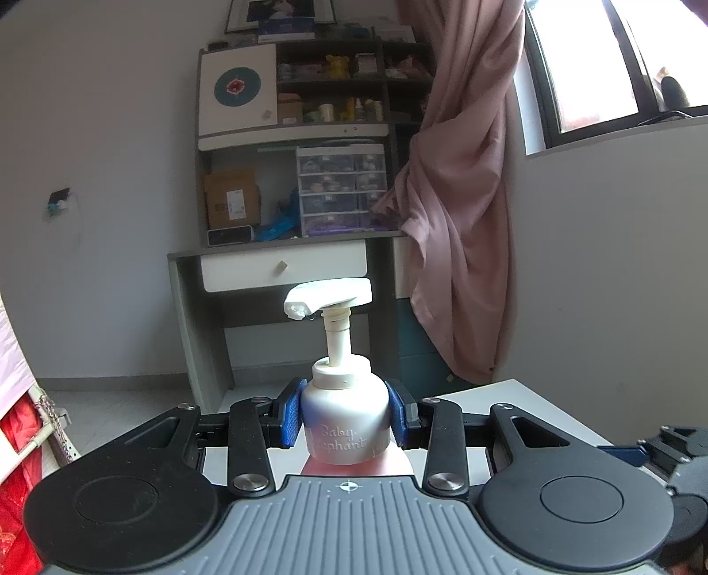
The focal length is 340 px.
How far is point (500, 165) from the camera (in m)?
1.101
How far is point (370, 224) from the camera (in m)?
1.573
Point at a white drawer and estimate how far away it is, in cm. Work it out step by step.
Location: (298, 264)
Edge pixels: (202, 274), (365, 256)
Apparent size = √((365 - 202)² + (274 - 256)²) = 164 px
Actual size ≈ 61.2 cm
Distance = focal length · actual size / apparent size = 340 · 61.2 / 164 = 126.9 cm
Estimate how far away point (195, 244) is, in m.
1.731
